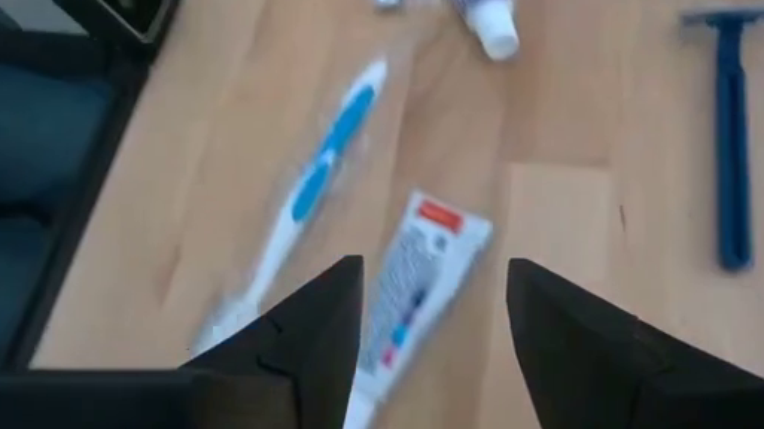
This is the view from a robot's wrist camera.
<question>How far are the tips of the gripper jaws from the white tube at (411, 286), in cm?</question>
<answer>8 cm.</answer>
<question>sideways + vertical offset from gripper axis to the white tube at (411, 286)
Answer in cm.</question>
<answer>Left by 1 cm, down by 4 cm.</answer>
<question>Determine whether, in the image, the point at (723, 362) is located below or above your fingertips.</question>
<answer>Below.</answer>
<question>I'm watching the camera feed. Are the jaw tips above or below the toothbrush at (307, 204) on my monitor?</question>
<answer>Below.</answer>
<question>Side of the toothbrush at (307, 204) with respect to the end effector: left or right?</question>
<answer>Left.</answer>
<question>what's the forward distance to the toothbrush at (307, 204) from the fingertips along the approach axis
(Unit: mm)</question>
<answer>99 mm.</answer>
